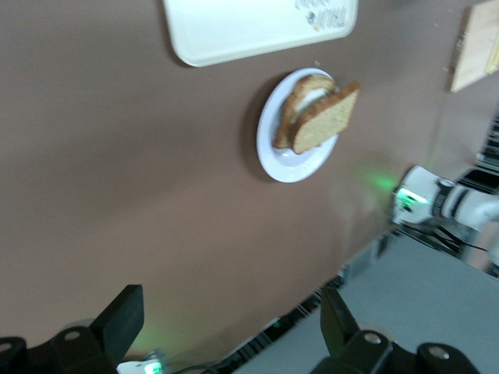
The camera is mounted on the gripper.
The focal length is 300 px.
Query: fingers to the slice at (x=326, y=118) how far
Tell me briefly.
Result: Close to 0.440 metres.
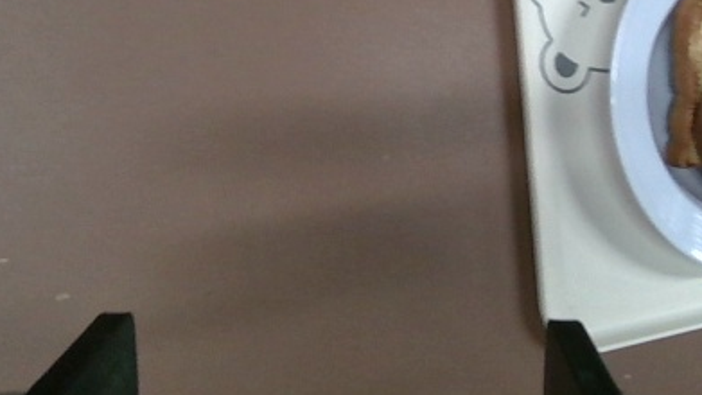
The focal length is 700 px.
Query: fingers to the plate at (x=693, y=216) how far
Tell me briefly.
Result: Close to 0.338 metres.
